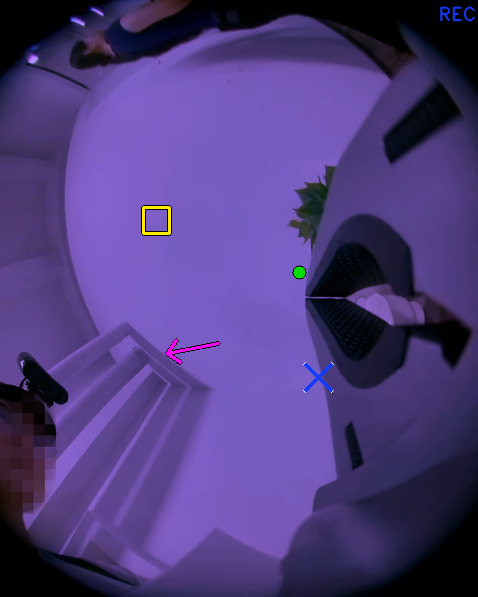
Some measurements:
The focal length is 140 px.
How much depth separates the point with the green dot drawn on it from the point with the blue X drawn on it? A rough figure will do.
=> 125 millimeters
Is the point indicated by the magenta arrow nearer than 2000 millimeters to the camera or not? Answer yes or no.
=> yes
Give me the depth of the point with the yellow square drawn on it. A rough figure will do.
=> 486 millimeters
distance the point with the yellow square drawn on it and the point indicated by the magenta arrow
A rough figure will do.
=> 667 millimeters
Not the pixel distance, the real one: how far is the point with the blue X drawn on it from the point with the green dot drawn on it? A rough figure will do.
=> 531 millimeters
